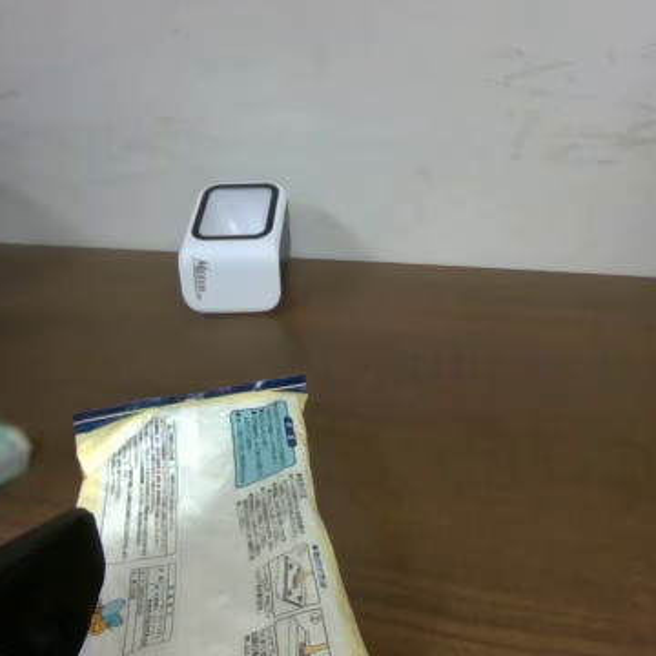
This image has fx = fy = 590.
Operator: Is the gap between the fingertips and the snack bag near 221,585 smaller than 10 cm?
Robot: nope
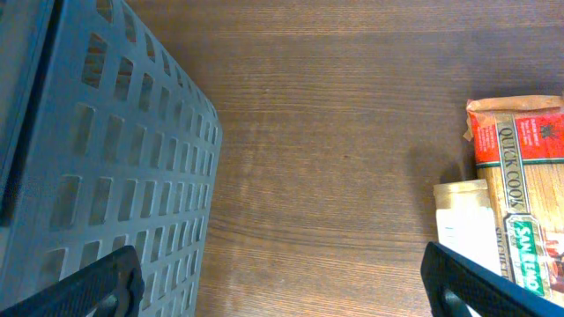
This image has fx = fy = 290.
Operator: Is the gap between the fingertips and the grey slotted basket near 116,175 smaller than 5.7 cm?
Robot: nope
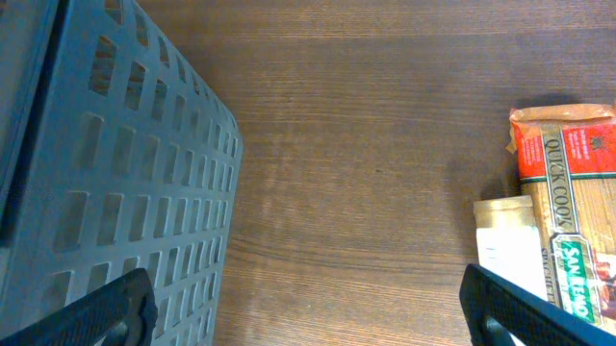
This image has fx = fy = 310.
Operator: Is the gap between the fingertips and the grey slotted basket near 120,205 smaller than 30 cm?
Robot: yep
